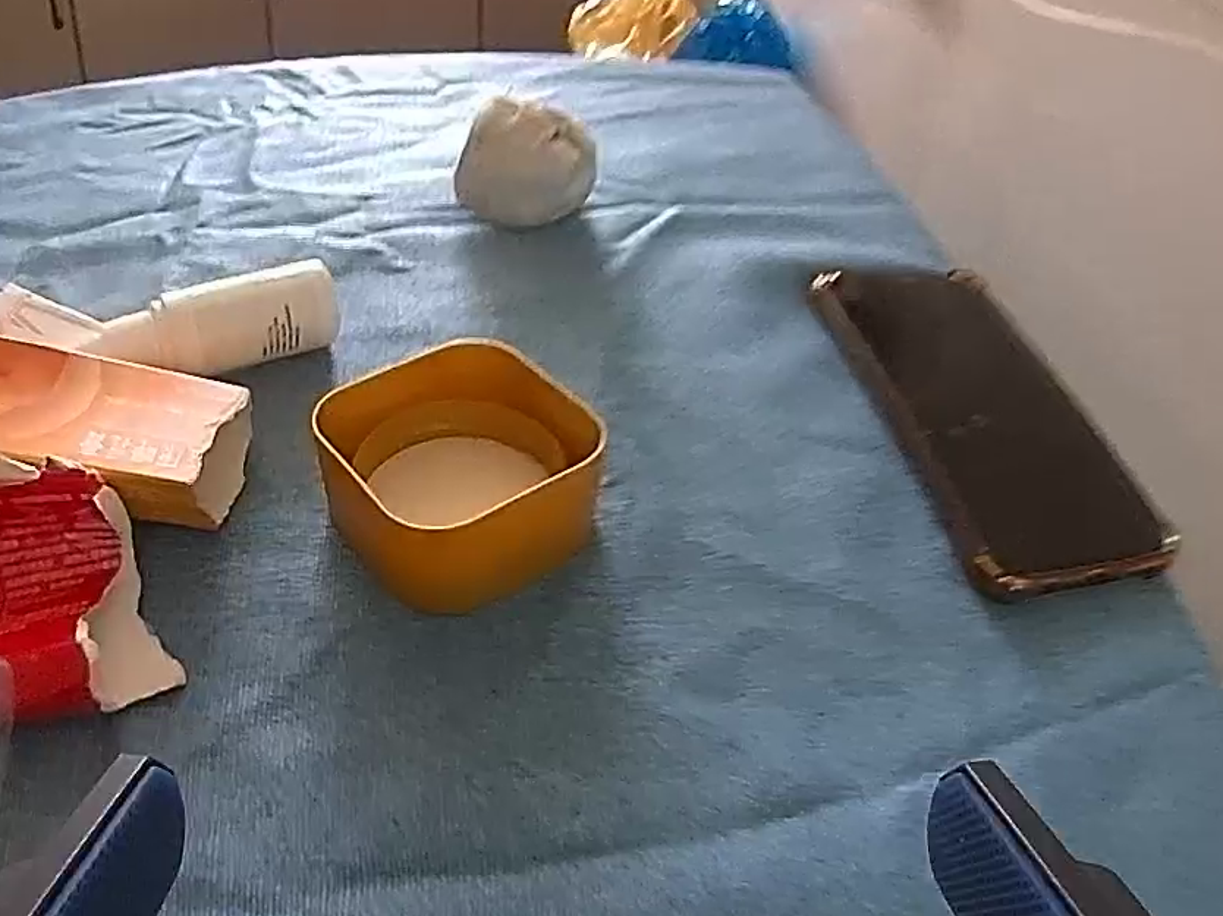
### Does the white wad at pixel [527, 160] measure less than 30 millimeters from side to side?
Nope.

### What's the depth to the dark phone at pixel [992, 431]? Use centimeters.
Roughly 27.7 centimeters.

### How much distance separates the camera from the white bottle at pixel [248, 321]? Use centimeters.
Close to 27.7 centimeters.

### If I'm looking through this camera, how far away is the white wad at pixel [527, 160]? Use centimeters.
Approximately 34.5 centimeters.

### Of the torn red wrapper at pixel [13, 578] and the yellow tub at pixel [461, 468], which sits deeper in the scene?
The yellow tub, by depth.

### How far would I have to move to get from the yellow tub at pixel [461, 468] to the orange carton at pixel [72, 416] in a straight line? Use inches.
Somewhere around 4.5 inches.

